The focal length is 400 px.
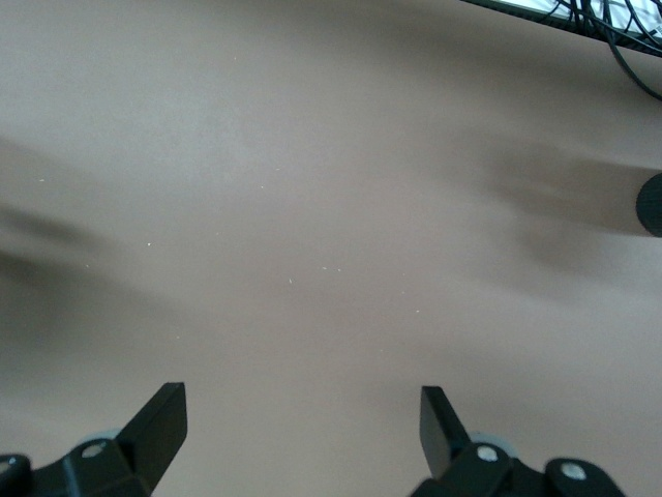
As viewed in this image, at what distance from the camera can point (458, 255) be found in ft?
1.917

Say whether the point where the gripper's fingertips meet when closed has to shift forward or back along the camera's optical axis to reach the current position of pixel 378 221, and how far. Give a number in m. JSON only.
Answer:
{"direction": "forward", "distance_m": 0.421}

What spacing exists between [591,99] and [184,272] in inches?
25.20

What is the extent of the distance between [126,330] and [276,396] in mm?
251

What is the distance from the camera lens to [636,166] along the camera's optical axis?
0.566m

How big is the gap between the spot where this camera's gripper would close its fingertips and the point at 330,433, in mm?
500

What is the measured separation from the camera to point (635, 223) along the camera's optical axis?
1.874 feet

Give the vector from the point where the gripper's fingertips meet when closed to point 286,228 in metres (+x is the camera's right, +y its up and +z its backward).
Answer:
(-0.059, 0.092, -0.427)

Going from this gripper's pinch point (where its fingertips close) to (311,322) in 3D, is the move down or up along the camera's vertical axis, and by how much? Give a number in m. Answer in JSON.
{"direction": "down", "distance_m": 0.048}

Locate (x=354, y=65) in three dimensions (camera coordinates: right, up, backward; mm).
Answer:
(30, 264, -570)

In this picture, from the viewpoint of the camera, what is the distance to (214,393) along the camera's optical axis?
61.4 centimetres

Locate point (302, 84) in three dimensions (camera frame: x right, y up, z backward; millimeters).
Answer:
(-45, 239, -575)

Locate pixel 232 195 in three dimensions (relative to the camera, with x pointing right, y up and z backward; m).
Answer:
(-0.149, 0.081, -0.590)

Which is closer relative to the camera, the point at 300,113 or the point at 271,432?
the point at 300,113

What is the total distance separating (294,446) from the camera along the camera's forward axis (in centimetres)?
61.5

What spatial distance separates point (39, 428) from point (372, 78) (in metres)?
0.744

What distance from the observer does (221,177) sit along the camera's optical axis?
0.589 m

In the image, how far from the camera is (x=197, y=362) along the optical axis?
0.611 meters

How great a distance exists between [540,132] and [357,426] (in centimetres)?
51.0

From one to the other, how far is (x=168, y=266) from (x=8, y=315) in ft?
0.875

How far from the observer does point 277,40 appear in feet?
1.876

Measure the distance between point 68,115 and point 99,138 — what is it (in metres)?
0.057

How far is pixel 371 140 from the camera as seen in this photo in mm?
577
